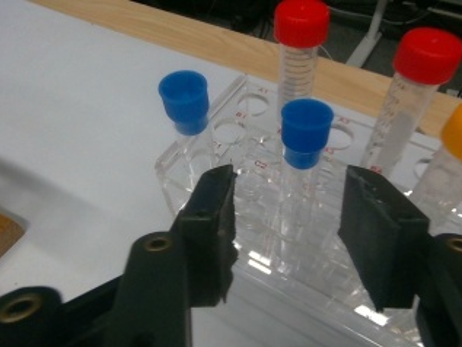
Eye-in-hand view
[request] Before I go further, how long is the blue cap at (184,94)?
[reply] It comes to about 0.9 in.
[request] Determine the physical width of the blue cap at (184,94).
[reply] My estimate is 0.6 in.
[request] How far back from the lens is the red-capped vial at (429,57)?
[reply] Its depth is about 4.2 in.
